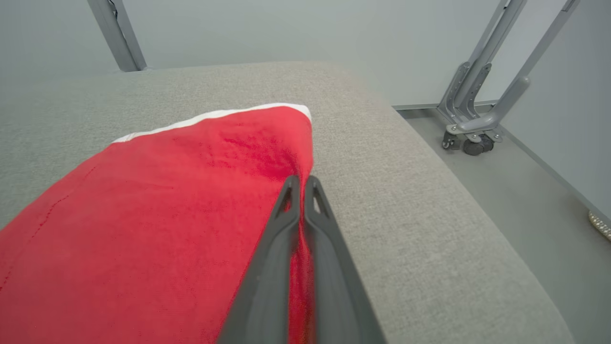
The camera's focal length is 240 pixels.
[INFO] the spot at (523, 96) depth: 77.9 cm.
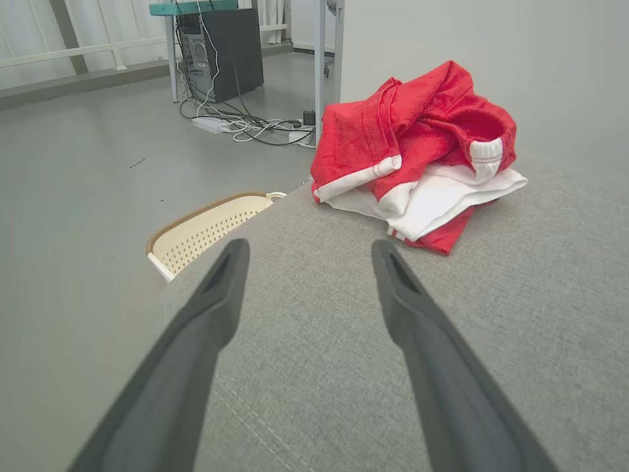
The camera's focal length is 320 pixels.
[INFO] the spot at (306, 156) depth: 137.7 cm.
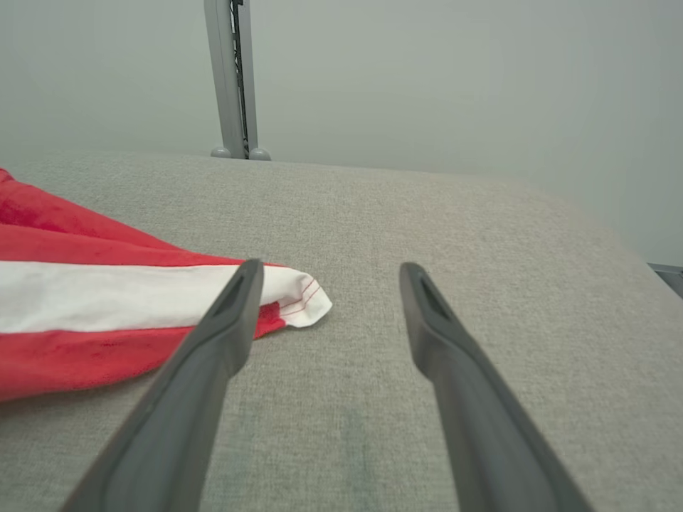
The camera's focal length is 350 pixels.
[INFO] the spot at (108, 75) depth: 55.5 cm.
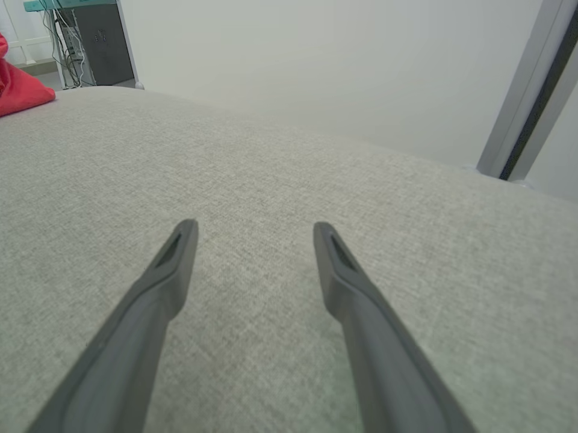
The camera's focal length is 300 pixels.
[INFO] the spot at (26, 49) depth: 203.1 cm.
